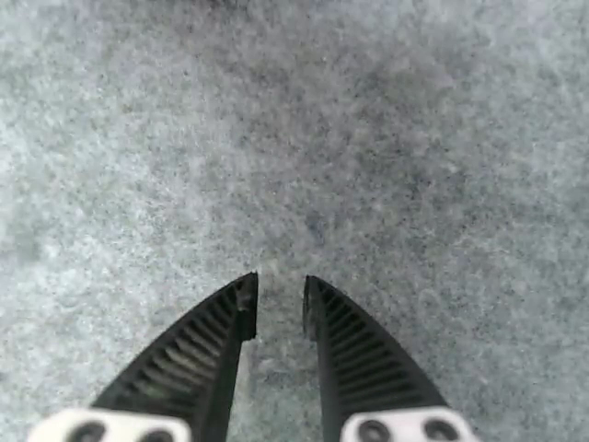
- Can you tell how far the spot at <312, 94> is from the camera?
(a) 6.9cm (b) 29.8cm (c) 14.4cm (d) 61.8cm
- (c) 14.4cm
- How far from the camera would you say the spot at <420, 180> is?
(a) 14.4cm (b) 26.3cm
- (a) 14.4cm
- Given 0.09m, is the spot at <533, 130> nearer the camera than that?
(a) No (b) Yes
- (a) No
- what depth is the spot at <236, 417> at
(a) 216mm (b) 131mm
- (b) 131mm
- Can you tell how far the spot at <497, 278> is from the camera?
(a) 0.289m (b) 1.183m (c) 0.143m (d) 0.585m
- (c) 0.143m
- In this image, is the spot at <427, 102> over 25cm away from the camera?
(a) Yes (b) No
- (b) No
